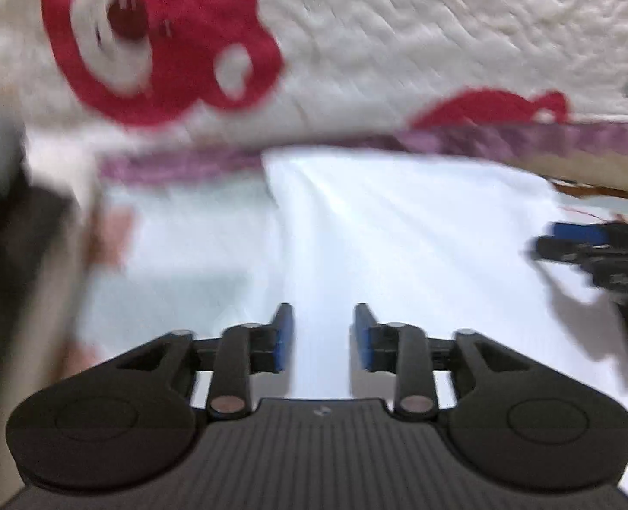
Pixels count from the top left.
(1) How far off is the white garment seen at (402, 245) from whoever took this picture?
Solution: 23.3 cm.
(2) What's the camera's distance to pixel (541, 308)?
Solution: 20.3 cm.
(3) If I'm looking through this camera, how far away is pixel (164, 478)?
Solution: 4.0 cm.
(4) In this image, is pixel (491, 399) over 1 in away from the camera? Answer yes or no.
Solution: Yes.
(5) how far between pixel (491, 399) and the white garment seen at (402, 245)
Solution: 18.1 cm.
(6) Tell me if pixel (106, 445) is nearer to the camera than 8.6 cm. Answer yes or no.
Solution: Yes.
